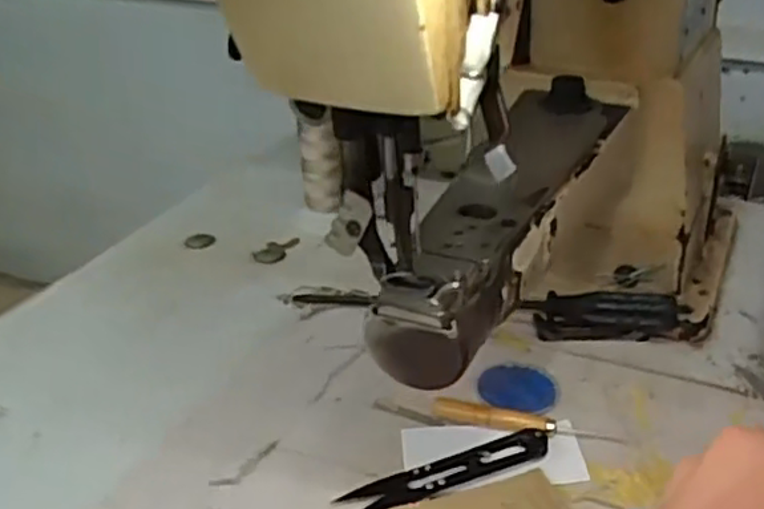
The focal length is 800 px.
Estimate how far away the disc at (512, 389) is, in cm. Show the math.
Endpoints: (477, 381), (557, 394)
Physical size ~ 5.0 cm
Size in pixels = sqrt((557 - 477)**2 + (394 - 381)**2) = 81 px
Depth = focal length * physical size / size in pixels = 800 * 5.0 / 81 = 49.4 cm
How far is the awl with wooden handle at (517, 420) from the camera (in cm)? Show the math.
Endpoints: (432, 413), (627, 442)
Physical size ~ 11.3 cm
Size in pixels = sqrt((627 - 432)**2 + (442 - 413)**2) = 197 px
Depth = focal length * physical size / size in pixels = 800 * 11.3 / 197 = 45.9 cm
